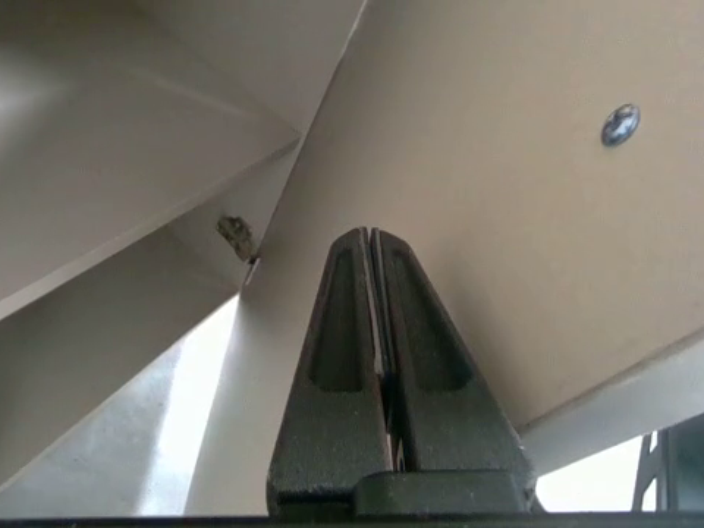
What is the depth value of the spot at pixel (235, 153)? In cm, please. Number only. 40
Quick one: depth of the spot at pixel (30, 349)? In cm, please. Number only. 47
Hey, which is nearer the camera, the spot at pixel (203, 134) or the spot at pixel (144, 258)? spot at pixel (203, 134)
In this picture, how far from the camera is the spot at pixel (342, 40)? In cm, please. Number only. 38
Is it the spot at pixel (201, 373) or the spot at pixel (113, 55) that's farther from the camera? spot at pixel (201, 373)
Kindly provide the distance between the spot at pixel (342, 40) and the spot at pixel (30, 349). In cm, please. Number only. 42
Checking: how far is the spot at pixel (203, 134) from the spot at pixel (144, 258)? In cm, please. Number only. 26
